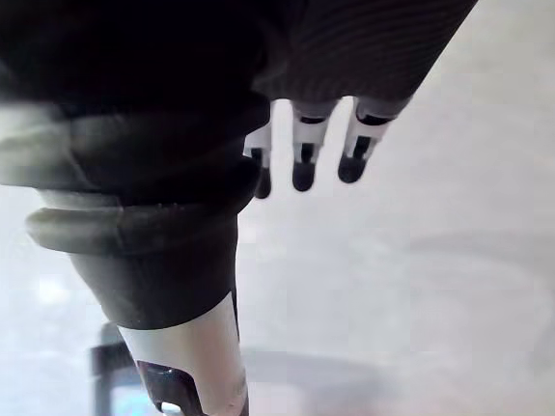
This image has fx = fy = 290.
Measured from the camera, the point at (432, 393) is 26 centimetres away.
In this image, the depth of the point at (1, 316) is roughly 32 centimetres.
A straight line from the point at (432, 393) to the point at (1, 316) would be 46 centimetres long.
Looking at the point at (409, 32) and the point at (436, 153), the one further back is the point at (436, 153).
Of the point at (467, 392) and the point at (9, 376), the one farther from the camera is the point at (9, 376).
